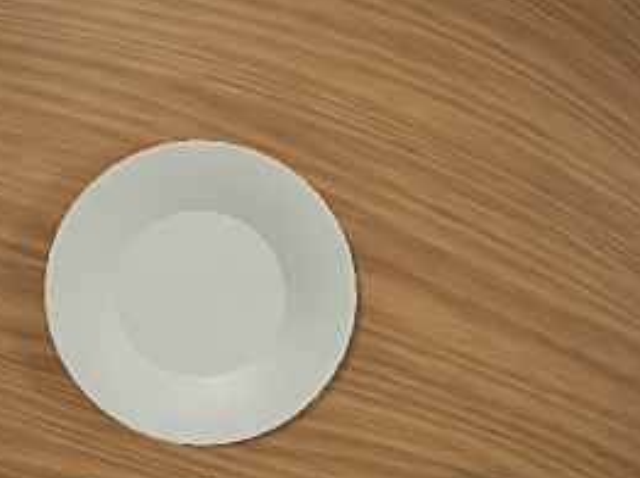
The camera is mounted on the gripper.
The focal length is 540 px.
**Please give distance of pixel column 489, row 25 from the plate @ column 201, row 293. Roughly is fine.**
Just about 22 centimetres.

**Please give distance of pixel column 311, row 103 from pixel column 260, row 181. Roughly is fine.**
Just about 5 centimetres.

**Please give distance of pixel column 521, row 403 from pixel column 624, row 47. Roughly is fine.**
Just about 24 centimetres.

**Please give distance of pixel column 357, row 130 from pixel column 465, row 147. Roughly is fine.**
Just about 6 centimetres.

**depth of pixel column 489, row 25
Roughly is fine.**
The depth is 29 centimetres.

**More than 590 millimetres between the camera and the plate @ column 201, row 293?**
no

